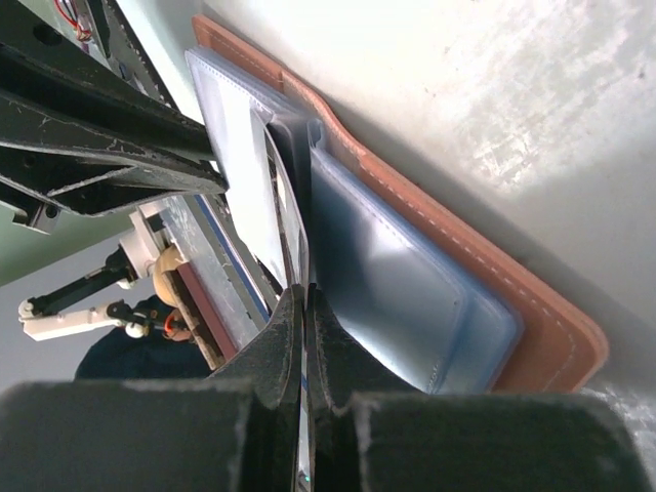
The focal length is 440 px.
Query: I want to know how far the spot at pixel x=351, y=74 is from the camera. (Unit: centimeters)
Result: 9.8 cm
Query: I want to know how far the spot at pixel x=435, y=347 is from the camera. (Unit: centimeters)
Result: 9.8 cm
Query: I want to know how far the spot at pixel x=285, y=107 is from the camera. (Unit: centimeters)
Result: 12.1 cm
